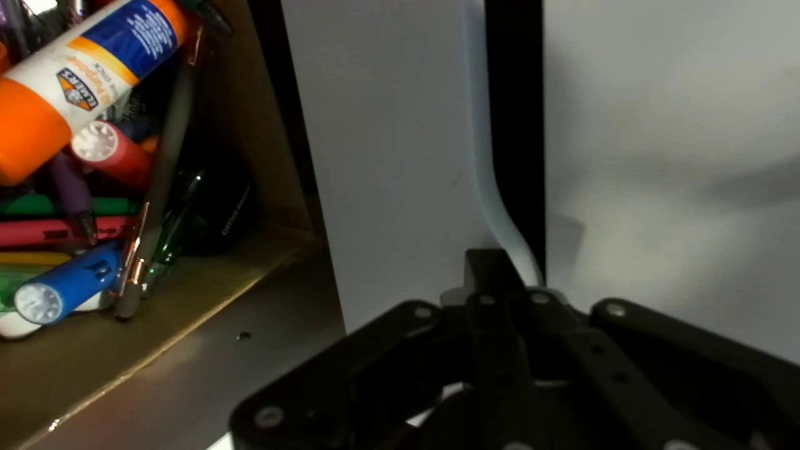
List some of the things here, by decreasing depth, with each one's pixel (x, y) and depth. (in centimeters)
gray pen: [180, 106], 21.2 cm
green pen: [38, 205], 19.1 cm
purple pen: [75, 195], 18.9 cm
cardboard box: [49, 375], 18.5 cm
red marker: [13, 234], 18.1 cm
red marker: [100, 145], 18.0 cm
green pen: [11, 277], 17.8 cm
blue marker: [49, 297], 17.2 cm
white panel: [394, 95], 15.8 cm
orange glue stick: [48, 97], 15.6 cm
white panel: [673, 129], 13.1 cm

